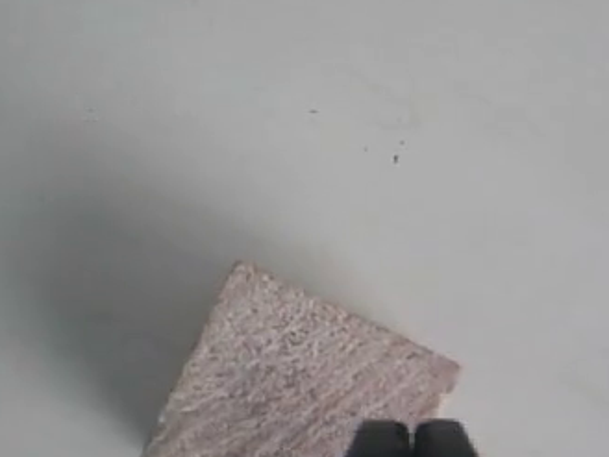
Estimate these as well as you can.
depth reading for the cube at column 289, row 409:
17.3 cm
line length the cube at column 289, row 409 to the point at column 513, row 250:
8.4 cm
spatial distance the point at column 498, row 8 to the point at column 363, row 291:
8.4 cm
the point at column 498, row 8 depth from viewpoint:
24.0 cm
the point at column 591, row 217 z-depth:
22.9 cm
